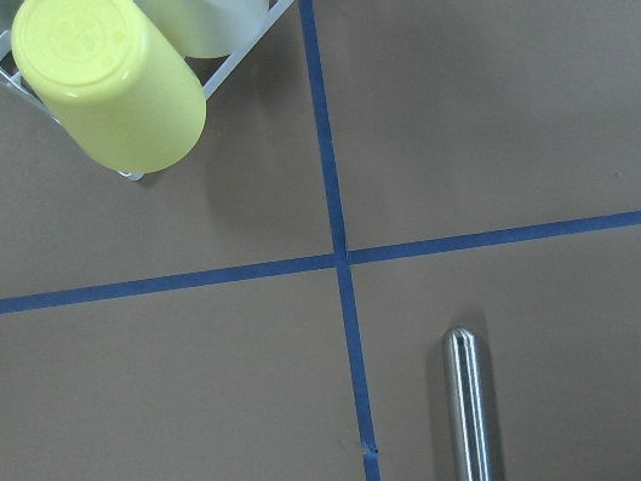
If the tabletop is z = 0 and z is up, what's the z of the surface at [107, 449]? 0.0 cm
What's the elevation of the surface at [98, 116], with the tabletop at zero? 14.0 cm
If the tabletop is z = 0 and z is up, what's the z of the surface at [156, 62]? 14.3 cm
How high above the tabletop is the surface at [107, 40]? 15.7 cm
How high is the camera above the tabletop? 39.7 cm
